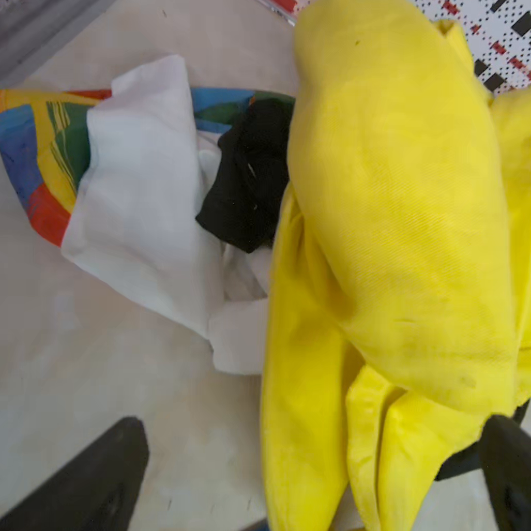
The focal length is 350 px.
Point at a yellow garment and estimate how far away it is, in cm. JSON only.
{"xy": [400, 201], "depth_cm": 16.6}
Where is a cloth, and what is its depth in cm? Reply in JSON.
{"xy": [40, 147], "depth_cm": 21.0}
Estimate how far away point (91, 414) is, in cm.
20.6
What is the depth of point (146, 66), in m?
0.263
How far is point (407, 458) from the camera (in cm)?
21.3
